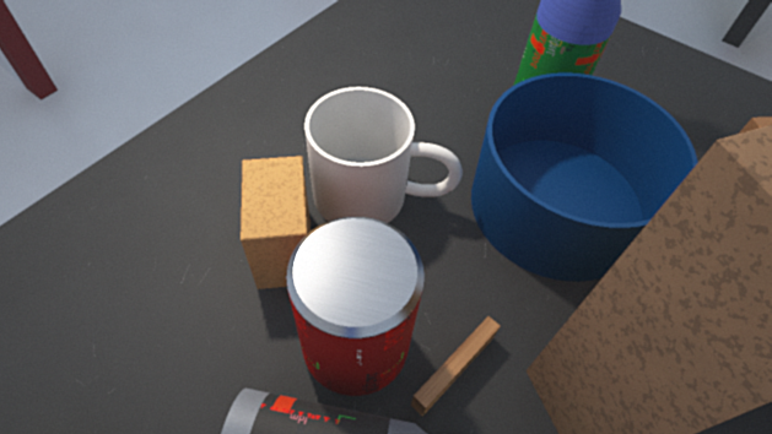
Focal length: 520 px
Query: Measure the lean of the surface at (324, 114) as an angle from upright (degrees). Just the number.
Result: 0
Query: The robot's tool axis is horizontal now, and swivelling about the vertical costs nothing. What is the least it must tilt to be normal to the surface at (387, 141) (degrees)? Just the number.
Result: 0
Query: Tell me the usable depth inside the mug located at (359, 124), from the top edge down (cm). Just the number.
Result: 8
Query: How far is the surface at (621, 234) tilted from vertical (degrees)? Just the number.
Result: 2
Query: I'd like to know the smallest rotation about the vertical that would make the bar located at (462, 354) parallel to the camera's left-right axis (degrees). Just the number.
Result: 46
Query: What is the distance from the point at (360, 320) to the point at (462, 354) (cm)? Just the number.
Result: 11
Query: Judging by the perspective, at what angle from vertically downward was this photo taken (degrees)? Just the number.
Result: 35
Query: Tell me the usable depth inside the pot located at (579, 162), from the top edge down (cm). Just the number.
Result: 7
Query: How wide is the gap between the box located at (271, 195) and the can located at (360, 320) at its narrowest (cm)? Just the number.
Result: 2
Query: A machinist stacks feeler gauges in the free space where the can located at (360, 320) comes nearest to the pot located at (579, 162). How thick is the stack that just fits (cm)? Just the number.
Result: 10
